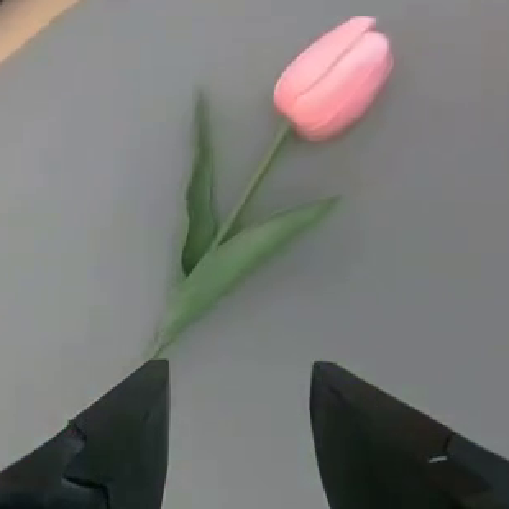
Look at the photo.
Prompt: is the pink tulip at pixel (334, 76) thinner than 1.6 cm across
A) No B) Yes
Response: A

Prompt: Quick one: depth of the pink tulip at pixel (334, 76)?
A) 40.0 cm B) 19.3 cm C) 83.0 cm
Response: B

